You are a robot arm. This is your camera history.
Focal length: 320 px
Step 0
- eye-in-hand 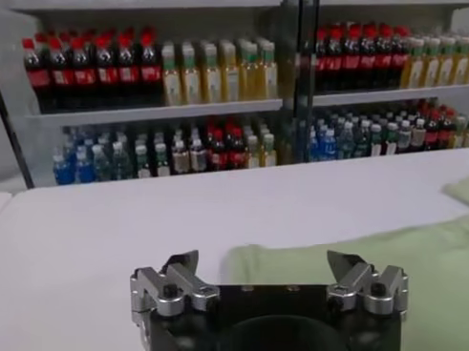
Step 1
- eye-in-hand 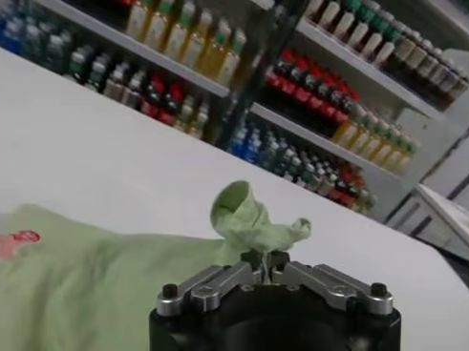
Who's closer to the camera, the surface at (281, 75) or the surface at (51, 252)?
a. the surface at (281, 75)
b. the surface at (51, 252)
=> b. the surface at (51, 252)
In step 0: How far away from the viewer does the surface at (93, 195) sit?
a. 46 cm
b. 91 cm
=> a. 46 cm
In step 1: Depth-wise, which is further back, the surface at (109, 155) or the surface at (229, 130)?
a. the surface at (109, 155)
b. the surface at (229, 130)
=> b. the surface at (229, 130)
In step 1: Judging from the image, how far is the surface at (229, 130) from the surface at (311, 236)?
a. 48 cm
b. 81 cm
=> b. 81 cm
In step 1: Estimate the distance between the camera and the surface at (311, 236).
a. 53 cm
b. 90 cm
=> a. 53 cm
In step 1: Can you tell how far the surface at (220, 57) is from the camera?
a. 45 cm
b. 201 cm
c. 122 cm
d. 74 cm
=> c. 122 cm
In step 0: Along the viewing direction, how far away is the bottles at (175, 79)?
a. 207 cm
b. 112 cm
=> b. 112 cm
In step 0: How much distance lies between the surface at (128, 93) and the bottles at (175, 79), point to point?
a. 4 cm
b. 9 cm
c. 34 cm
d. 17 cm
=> d. 17 cm
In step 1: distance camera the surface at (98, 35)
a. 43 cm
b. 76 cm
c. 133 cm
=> c. 133 cm
